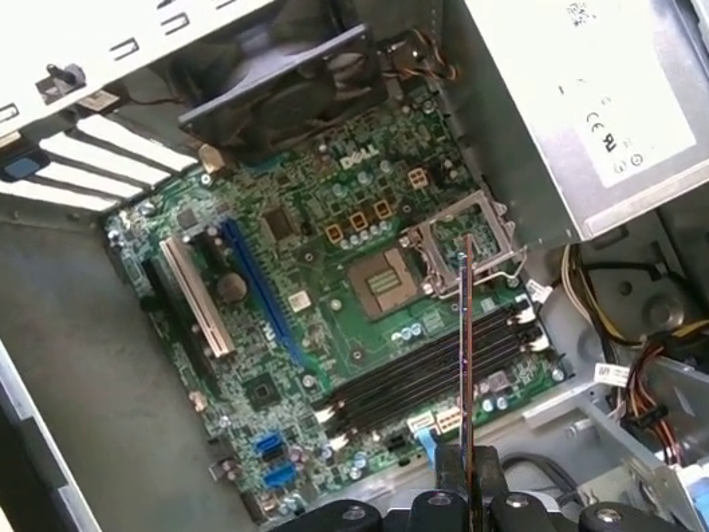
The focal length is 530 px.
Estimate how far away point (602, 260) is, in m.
0.372
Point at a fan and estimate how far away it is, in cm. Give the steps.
Position in the image: (270, 82)
Edge pixels: (180, 126), (369, 32)
Span in the image = sqrt((369 - 180)^2 + (126 - 32)^2) = 211 px
Actual span: about 8.9 cm
Depth = focal length * actual span / span in the image = 530 * 8.9 / 211 = 22.4 cm
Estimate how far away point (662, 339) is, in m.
0.319
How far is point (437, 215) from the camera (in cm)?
34.9
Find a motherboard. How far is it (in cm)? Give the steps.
Position in the image: (292, 279)
Edge pixels: (179, 372), (507, 224)
Span in the image = sqrt((507 - 179)^2 + (372 - 224)^2) = 360 px
Actual span: about 24.8 cm
Depth = focal length * actual span / span in the image = 530 * 24.8 / 360 = 36.5 cm
